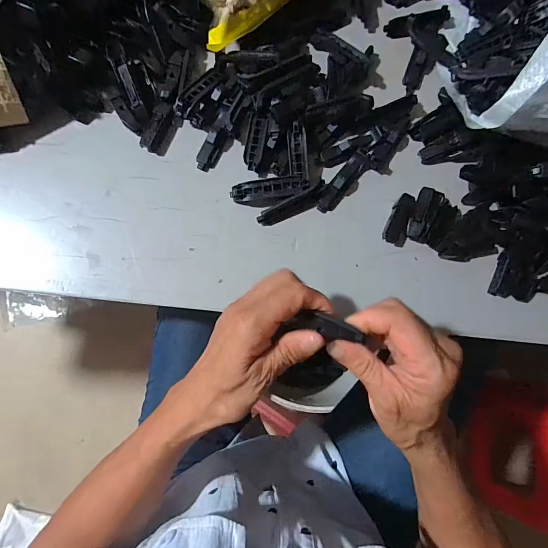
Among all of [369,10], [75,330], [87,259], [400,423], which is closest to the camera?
[400,423]

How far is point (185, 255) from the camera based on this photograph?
1.099 feet

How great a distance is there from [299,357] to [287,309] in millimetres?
34

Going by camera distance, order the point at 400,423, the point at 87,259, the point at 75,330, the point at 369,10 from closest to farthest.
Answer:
the point at 400,423
the point at 87,259
the point at 369,10
the point at 75,330

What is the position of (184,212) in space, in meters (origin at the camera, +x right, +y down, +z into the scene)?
(-0.090, -0.062, 0.343)

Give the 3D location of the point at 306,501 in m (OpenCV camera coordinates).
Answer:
(0.038, 0.266, 0.400)

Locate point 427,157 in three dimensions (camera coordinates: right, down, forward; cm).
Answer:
(16.0, -12.2, 35.7)

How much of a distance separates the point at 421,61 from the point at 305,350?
34.1 cm

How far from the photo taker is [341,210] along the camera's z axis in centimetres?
34.7

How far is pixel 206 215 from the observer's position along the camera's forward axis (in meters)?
0.34

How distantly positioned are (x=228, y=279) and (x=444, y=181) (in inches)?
9.61

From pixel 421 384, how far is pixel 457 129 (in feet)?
0.88

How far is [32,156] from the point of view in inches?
13.53

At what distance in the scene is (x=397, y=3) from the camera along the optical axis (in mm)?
392

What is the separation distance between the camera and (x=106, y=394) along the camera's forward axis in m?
0.87

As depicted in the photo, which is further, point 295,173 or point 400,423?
point 295,173

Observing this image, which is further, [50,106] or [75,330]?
[75,330]

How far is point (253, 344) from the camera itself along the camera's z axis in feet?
0.74

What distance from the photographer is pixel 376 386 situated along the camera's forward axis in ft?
0.77

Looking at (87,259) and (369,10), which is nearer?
(87,259)

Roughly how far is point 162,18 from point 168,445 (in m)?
0.40

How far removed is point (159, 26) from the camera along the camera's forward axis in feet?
1.13

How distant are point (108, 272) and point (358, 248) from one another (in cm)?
24.3
